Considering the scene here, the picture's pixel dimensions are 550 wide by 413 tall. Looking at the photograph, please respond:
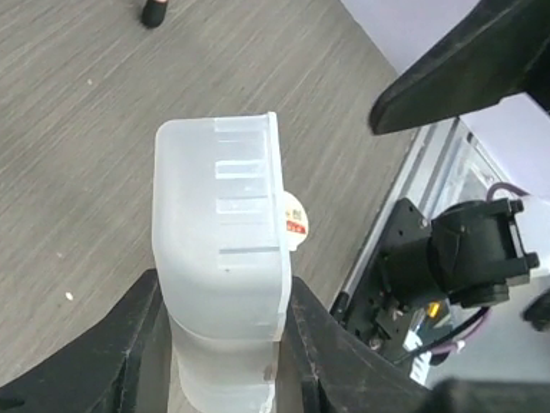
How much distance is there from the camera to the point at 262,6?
66.0 cm

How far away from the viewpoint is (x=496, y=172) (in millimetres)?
868

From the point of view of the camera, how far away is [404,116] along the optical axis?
0.193 meters

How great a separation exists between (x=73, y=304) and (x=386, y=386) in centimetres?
37.1

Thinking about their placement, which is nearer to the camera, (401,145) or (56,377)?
(56,377)

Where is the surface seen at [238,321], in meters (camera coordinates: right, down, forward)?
(-0.007, 0.021, 0.115)

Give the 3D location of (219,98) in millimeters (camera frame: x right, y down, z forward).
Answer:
(-52, -100, 573)

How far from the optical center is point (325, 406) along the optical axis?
0.071m

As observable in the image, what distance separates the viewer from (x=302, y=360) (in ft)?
0.297

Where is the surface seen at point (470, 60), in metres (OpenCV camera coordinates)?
(0.059, -0.044, 0.191)

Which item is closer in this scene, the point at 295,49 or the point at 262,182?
the point at 262,182

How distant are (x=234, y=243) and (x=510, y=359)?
71.6cm

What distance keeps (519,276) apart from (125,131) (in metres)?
0.339

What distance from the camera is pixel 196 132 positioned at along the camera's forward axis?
0.115 meters

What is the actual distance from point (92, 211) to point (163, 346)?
0.353 m

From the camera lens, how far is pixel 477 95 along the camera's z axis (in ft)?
0.687

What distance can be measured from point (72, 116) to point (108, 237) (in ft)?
0.318

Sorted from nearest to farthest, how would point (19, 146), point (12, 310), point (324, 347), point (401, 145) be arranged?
1. point (324, 347)
2. point (12, 310)
3. point (19, 146)
4. point (401, 145)

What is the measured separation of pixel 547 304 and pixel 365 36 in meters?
0.664

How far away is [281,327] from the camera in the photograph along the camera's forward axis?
113 millimetres

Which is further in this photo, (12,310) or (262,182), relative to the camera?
(12,310)

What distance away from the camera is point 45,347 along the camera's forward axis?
39.3 cm

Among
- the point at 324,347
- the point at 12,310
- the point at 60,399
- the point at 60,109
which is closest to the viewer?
the point at 60,399
